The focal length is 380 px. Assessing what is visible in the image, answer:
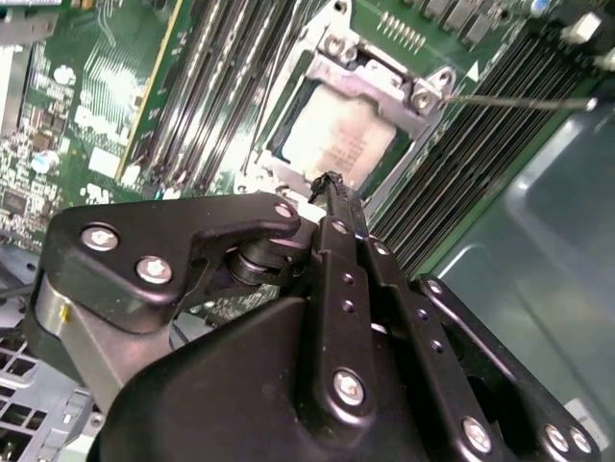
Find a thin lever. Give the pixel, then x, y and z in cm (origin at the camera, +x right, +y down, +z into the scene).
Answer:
(519, 102), at (7.3, -4.3, 13.0)

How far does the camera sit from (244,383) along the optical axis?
65 mm

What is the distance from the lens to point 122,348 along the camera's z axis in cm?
6.8

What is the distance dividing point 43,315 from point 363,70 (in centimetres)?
13.9

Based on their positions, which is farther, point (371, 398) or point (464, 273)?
point (464, 273)

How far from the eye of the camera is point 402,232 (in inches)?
8.26

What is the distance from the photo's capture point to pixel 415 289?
0.402ft

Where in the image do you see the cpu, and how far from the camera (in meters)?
(335,144), 0.178 meters

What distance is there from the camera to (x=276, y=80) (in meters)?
0.170

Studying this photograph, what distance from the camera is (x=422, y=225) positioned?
0.207 m

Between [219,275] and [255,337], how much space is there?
39 mm

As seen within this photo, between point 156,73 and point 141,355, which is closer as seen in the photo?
point 141,355

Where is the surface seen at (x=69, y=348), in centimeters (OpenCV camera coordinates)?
(-4.7, 2.4, 7.4)

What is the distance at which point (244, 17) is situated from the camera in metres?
0.157

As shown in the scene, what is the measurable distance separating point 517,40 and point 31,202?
250mm

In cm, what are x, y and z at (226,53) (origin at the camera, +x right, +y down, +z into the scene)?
(-3.4, -7.5, 16.3)

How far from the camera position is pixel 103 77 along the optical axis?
16.9 cm

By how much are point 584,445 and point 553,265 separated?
9.1 cm

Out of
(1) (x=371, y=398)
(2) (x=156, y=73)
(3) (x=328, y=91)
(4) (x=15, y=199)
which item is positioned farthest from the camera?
(4) (x=15, y=199)
